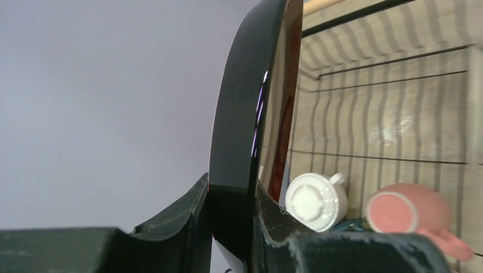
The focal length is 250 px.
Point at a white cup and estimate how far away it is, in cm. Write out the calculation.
Pixel: (316, 196)
Endpoints: (285, 202), (347, 202)
Size in pixels = 347 − 285 = 62 px
Physical size ≈ 11.3 cm
Distance from the camera = focal length × physical size / size in pixels = 250 × 11.3 / 62 = 45.6 cm
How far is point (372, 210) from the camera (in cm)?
31.4
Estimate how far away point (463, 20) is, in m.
0.38
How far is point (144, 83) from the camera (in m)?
0.42
